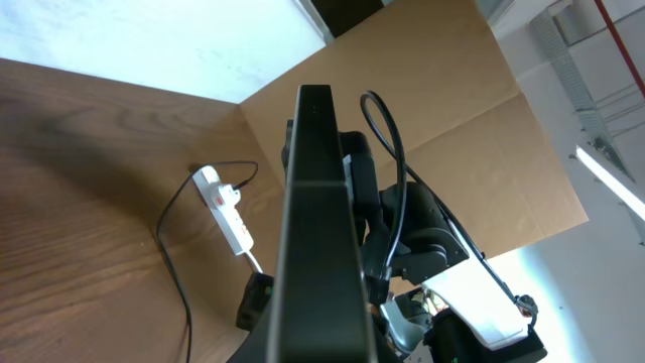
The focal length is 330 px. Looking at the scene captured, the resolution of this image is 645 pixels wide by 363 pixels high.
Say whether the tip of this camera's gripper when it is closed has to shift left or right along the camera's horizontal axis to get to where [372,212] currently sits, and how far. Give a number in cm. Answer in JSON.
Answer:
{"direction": "right", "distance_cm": 3.9}

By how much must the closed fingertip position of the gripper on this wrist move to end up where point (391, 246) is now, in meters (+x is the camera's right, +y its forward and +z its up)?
(0.055, 0.172, -0.019)

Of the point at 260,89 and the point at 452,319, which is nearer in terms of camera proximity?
the point at 452,319

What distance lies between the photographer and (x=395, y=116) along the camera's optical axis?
96.5 cm

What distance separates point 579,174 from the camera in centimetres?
298.7

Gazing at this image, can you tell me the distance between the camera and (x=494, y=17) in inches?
84.68

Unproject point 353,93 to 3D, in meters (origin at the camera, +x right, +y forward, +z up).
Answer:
(0.085, 0.988, 0.267)

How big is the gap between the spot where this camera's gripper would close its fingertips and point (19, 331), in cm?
40.1

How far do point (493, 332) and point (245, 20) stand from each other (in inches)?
26.70

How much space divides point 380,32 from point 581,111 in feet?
9.320

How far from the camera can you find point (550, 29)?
2714 mm

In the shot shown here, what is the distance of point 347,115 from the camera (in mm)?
1000

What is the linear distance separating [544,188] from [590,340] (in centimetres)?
331.6

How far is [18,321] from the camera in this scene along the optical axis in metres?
0.330

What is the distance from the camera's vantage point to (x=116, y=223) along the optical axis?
1.589 feet

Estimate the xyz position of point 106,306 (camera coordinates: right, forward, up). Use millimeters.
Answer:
(-278, 412, -158)

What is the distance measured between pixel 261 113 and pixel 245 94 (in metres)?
0.080

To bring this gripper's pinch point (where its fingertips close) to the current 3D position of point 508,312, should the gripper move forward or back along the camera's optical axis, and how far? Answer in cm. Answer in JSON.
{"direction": "forward", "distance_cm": 26.2}

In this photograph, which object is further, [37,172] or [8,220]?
[37,172]

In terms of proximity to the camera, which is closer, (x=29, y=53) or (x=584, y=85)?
(x=29, y=53)

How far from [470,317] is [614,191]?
3.188 m

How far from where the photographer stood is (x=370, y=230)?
0.278 meters

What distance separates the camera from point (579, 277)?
3077 mm

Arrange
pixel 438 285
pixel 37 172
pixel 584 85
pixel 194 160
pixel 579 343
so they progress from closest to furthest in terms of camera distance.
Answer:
pixel 438 285 → pixel 37 172 → pixel 194 160 → pixel 584 85 → pixel 579 343

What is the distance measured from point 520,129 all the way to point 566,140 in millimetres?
2695

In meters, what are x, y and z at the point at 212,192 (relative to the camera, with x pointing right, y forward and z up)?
(-0.241, 0.700, -0.021)

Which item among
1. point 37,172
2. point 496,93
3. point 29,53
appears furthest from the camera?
point 496,93
